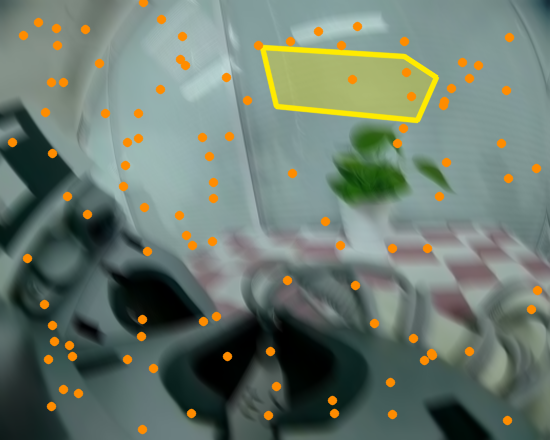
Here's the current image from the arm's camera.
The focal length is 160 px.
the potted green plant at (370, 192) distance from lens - 22.5 cm.
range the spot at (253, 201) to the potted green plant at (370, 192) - 35.5 cm.
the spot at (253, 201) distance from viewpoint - 50.6 cm.
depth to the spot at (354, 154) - 28.3 cm.
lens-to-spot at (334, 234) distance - 37.1 cm.
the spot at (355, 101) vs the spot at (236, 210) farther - The spot at (236, 210).
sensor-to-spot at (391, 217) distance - 24.6 cm.
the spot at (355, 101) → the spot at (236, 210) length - 49.8 cm.
